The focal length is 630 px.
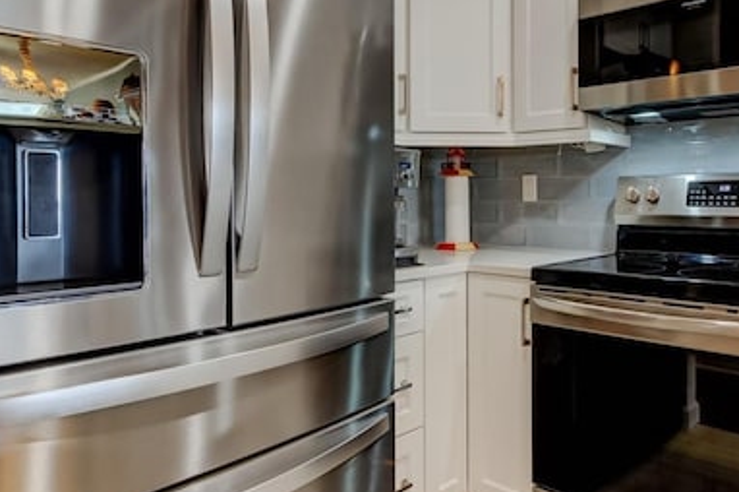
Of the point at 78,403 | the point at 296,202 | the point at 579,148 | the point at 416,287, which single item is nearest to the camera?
the point at 78,403

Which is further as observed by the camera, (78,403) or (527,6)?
(527,6)

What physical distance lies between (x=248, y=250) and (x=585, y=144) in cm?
146

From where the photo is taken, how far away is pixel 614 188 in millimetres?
2256

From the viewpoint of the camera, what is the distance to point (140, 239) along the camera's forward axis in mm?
1088

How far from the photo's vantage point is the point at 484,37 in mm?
2243

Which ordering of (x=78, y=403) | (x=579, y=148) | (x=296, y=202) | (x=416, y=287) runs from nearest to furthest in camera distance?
(x=78, y=403)
(x=296, y=202)
(x=416, y=287)
(x=579, y=148)

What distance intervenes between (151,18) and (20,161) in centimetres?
30

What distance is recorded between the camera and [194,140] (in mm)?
1104

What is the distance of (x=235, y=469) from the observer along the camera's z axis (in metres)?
1.23

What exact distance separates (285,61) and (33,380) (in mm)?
678

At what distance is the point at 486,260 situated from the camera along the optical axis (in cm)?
215

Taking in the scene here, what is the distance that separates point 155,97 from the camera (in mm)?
1063

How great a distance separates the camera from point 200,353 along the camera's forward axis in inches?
45.4

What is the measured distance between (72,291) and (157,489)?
0.36 metres

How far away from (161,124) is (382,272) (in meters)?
0.61

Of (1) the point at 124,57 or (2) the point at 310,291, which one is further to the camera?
(2) the point at 310,291

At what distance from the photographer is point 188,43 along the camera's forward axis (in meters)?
1.09

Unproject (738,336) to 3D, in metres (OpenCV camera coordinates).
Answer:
(0.88, 0.22, 1.43)

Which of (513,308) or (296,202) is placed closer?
(296,202)

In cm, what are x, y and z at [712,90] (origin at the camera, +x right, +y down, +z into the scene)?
(99, -44, 167)

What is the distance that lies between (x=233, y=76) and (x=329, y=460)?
2.63 feet

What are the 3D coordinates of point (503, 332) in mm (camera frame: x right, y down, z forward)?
(440, 276, 2025)
